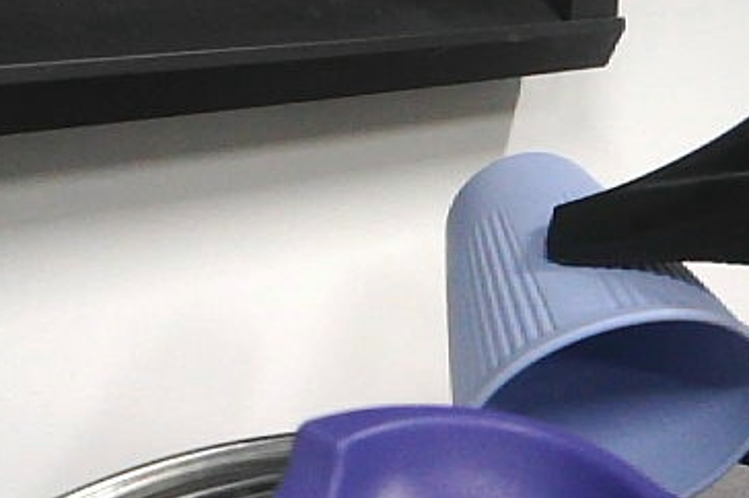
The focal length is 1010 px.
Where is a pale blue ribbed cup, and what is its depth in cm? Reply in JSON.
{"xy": [634, 359], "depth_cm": 31.3}
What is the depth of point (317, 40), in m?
0.412
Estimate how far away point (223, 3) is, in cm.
39.4
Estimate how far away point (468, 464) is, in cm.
12.1
